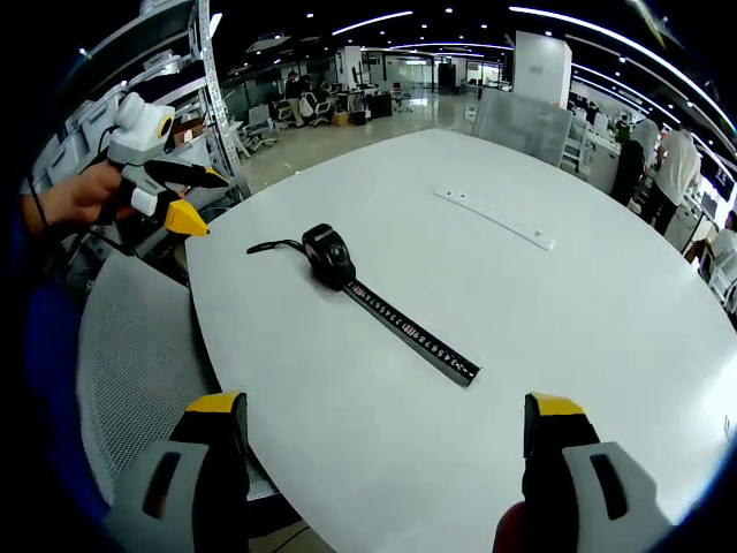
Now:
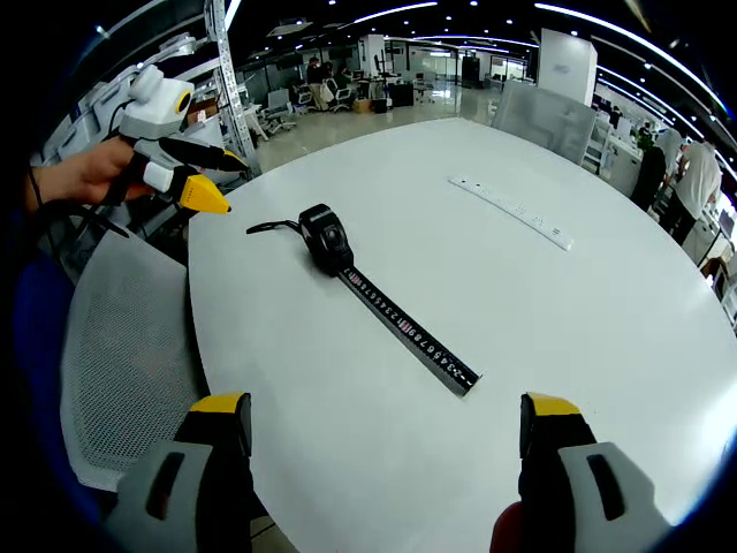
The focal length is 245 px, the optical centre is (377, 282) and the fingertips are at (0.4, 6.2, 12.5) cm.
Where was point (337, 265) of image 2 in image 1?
[342, 279]
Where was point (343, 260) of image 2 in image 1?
[346, 275]
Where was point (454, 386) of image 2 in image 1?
[458, 378]
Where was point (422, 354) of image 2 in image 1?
[427, 353]
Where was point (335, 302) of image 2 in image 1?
[341, 313]
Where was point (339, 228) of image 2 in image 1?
[342, 246]
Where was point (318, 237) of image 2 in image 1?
[323, 255]
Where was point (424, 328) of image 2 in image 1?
[426, 331]
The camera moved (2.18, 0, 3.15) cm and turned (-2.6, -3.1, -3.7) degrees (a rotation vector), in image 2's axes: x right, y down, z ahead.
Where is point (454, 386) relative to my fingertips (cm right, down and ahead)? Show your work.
In image 1: (458, 378)
Lens distortion: too large to triangulate
Depth ≈ 22.3 cm
Right of the camera ≈ 7.7 cm
Down from the camera ≈ 10.4 cm
Offset = (right, down, depth) − fingertips = (7.7, 10.4, 22.3) − (0.4, 6.2, 12.5) = (7.3, 4.2, 9.8) cm
Between the fingers? no
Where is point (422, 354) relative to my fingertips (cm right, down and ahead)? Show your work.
In image 1: (427, 353)
Lens distortion: too large to triangulate
Depth ≈ 24.7 cm
Right of the camera ≈ 4.6 cm
Down from the camera ≈ 7.5 cm
Offset = (right, down, depth) − fingertips = (4.6, 7.5, 24.7) − (0.4, 6.2, 12.5) = (4.2, 1.3, 12.2) cm
Between the fingers? no
